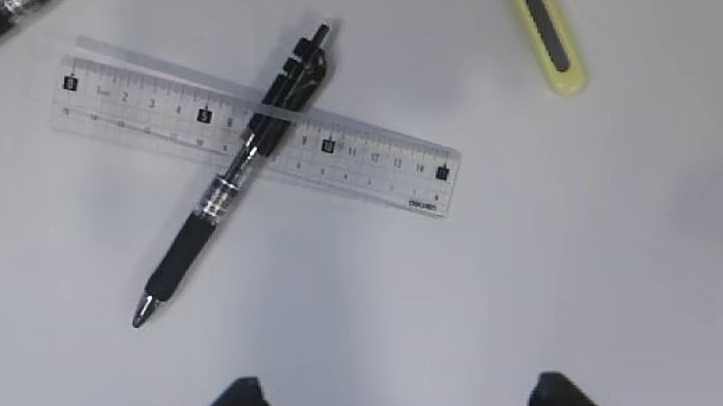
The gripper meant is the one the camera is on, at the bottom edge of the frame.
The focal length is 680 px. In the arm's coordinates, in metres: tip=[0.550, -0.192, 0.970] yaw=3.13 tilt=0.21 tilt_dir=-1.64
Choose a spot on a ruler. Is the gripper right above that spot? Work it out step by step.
Ruler: at (108, 102)
Where the gripper would land: (381, 222)
Error right in the image ≈ -0.107 m
Error up in the image ≈ 0.050 m
Image right, in the arm's axes = (cos(yaw), sin(yaw)) = (cos(3.13), sin(3.13)) = (-1.000, 0.012)
Image up, in the arm's axes = (-sin(yaw), cos(yaw)) = (-0.012, -1.000)
Move = error right · image right + error up · image up = -0.107 · (-1.000, 0.012) + 0.050 · (-0.012, -1.000) = (0.106, -0.051) m
Target = tip + move = (0.550, -0.192) + (0.106, -0.051) = (0.656, -0.243) m
Length of the move = √(0.106² + (-0.051)²) = 0.118 m
Lined up (within 0.02 m)? 0.118 ≥ 0.02, so no
